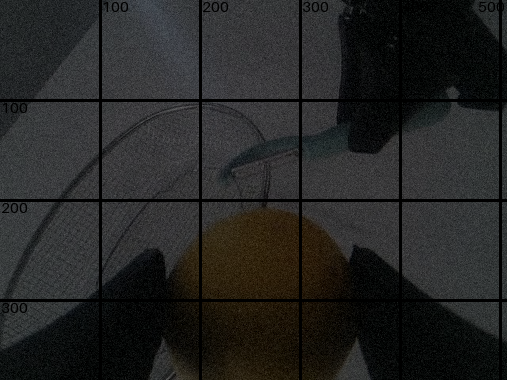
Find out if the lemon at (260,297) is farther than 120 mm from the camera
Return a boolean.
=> False
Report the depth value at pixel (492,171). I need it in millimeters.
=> 347
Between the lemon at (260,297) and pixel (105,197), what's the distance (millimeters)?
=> 362
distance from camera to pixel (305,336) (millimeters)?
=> 95
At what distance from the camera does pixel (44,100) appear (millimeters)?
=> 580
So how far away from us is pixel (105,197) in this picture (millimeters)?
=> 421
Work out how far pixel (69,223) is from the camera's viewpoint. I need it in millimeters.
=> 403
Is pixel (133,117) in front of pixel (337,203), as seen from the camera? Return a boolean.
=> False
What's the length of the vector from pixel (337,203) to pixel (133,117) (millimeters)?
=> 287
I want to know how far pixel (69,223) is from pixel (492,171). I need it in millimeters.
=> 407
